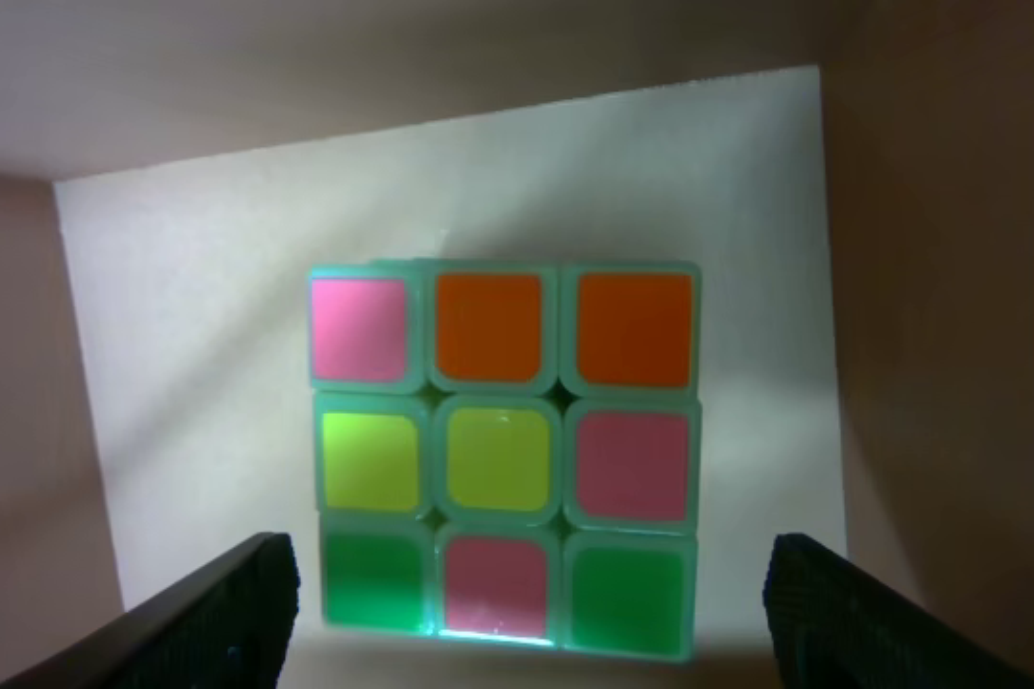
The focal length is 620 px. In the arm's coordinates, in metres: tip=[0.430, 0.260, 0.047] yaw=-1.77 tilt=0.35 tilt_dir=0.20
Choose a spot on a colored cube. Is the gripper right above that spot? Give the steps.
Colored cube: pixel (630, 439)
Where the gripper would land: (519, 569)
Error right in the image ≈ 0.016 m
Error up in the image ≈ 0.022 m
Image right, in the arm's axes = (cos(yaw), sin(yaw)) = (cos(-1.77), sin(-1.77)) = (-0.198, -0.980)
Image up, in the arm's axes = (-sin(yaw), cos(yaw)) = (0.980, -0.198)
Move = error right × image right + error up × image up = 0.016 × (-0.198, -0.980) + 0.022 × (0.980, -0.198) = (0.018, -0.020) m
Goal = tip + move = (0.430, 0.260) + (0.018, -0.020) = (0.448, 0.240) m
Length of the move = √(0.018² + (-0.020)²) = 0.027 m
Lined up (within 0.02 m)? 0.027 ≥ 0.02, so no
